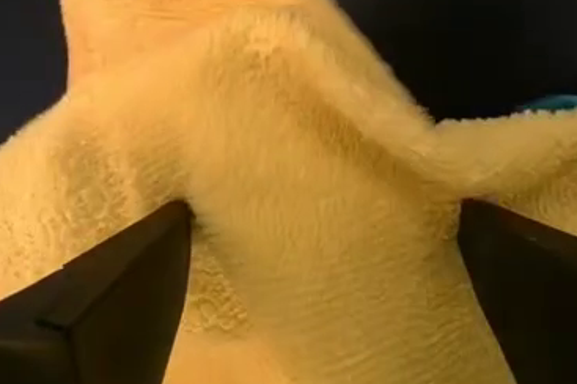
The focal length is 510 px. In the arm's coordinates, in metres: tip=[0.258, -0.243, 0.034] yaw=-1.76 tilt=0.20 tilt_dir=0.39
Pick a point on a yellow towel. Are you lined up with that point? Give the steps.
Yellow towel: at (288, 169)
Spot straight below the gripper: (323, 230)
Gap right in the picture ≈ -0.008 m
Gap up in the picture ≈ 0.014 m
Picture right, in the arm's axes = (cos(yaw), sin(yaw)) = (cos(-1.76), sin(-1.76)) = (-0.188, -0.982)
Picture up, in the arm's axes = (-sin(yaw), cos(yaw)) = (0.982, -0.188)
Move = gap right × picture right + gap up × picture up = -0.008 × (-0.188, -0.982) + 0.014 × (0.982, -0.188) = (0.015, 0.005) m
Goal = tip + move = (0.258, -0.243) + (0.015, 0.005) = (0.273, -0.238) m
Length of the move = √(0.015² + 0.005²) = 0.016 m
Lined up (within 0.02 m)? 0.016 < 0.02, so yes
